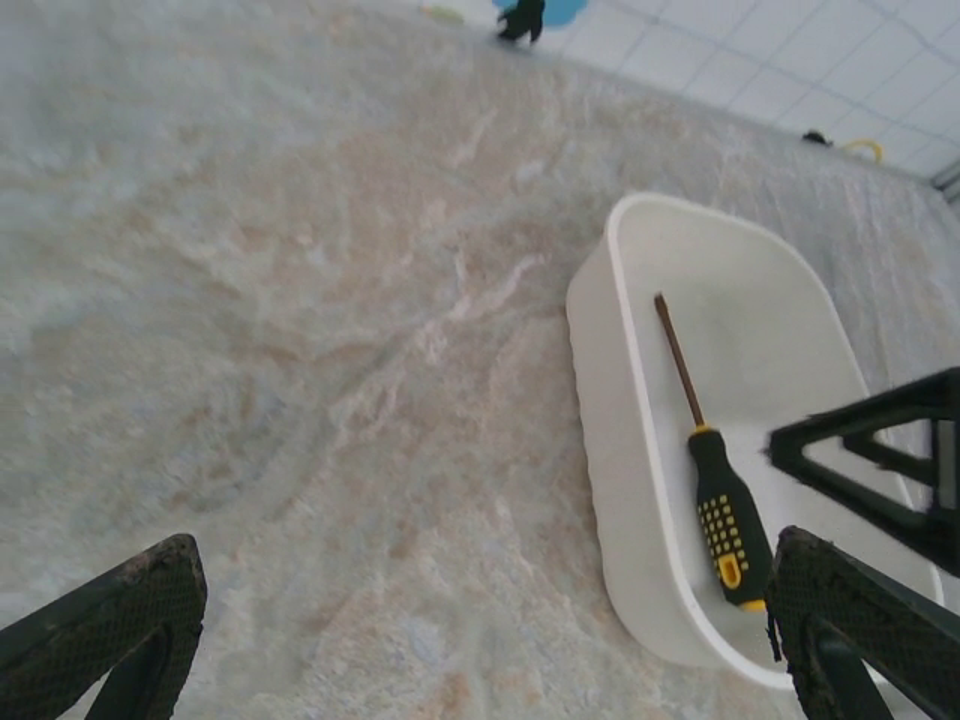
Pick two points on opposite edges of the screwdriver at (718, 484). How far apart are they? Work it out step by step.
Real span ≈ 19.3 cm
Opposite edges: (657, 294), (759, 611)
Span in pixels = √((759 − 657)² + (611 − 294)²) = 333 px
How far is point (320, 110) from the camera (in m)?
0.34
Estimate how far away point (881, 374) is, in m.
0.47
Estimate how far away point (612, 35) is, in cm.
51.2
